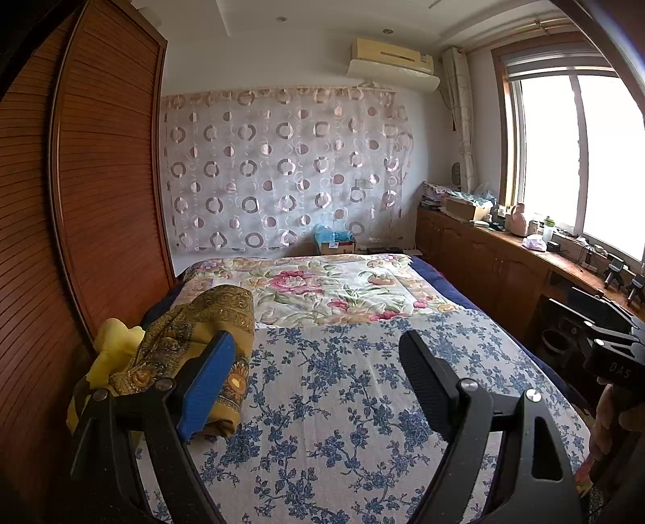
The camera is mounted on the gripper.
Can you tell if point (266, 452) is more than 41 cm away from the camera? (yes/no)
no
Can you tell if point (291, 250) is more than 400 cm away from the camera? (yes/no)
no
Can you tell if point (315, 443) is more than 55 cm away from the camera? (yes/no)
no
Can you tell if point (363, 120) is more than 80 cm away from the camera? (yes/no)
yes
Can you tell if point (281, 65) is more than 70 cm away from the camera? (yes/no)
yes
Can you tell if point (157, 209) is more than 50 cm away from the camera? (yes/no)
yes
